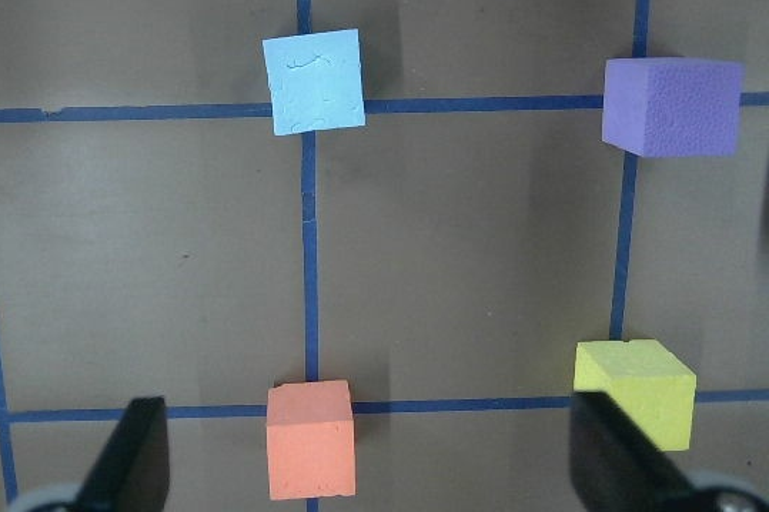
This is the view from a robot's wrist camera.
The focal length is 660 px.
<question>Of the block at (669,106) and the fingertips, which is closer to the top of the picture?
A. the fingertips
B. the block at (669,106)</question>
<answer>B</answer>
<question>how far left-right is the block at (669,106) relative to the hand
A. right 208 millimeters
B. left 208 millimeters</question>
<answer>A</answer>
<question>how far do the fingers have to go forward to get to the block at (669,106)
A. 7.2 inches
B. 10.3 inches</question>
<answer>B</answer>
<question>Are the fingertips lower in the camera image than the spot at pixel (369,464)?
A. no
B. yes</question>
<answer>A</answer>
